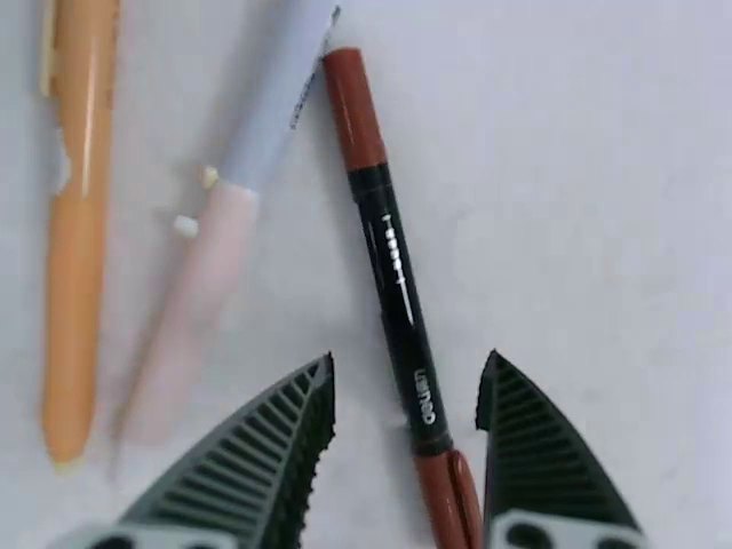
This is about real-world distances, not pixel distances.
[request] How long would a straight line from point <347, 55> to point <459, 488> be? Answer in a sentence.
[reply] Point <347, 55> and point <459, 488> sit about 129 mm from each other.
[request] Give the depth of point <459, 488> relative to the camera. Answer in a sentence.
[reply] Judging by eye, point <459, 488> is 159 mm from the camera.
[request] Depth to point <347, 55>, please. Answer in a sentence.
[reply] Relative to the camera, point <347, 55> sits at a depth of 133 mm.
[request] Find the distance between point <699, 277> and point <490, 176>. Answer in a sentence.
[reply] Measured point to point, point <699, 277> and point <490, 176> are 79 mm apart.
